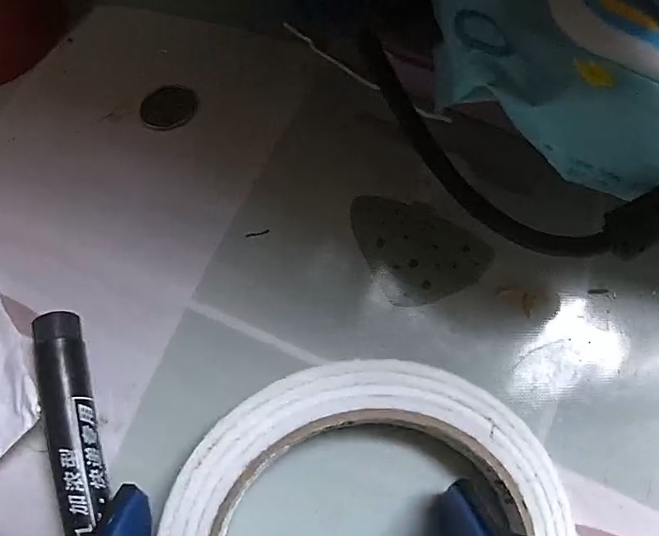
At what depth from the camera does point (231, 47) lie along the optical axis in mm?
166

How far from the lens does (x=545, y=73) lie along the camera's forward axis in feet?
0.35

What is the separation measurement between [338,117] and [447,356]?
0.262 ft

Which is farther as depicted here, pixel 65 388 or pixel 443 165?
pixel 443 165

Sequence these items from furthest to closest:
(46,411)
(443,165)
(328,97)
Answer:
(328,97), (443,165), (46,411)

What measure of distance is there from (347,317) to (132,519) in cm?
7.3

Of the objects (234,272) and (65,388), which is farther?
(234,272)

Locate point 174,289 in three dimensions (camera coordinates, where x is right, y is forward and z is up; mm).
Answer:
(-41, 131, -5)

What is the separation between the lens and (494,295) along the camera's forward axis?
5.36 inches

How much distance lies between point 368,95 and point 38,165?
4.28 inches

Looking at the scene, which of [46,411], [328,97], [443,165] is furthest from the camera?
[328,97]

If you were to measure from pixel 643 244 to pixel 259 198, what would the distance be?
0.10 metres

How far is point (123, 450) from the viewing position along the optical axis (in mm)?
114

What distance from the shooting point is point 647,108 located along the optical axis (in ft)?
0.34

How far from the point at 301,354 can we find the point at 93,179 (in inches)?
3.30

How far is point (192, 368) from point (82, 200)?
0.06 m

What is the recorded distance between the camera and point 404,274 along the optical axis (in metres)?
0.14

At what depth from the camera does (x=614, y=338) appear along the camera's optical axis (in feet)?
0.44

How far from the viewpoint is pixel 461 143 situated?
0.15 m

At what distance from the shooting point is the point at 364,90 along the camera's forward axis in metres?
0.16

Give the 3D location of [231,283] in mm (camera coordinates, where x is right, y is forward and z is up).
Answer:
(-26, 133, -4)

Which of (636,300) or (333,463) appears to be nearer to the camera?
(333,463)

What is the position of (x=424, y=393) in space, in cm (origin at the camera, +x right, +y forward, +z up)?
(2.3, 11.9, -3.0)
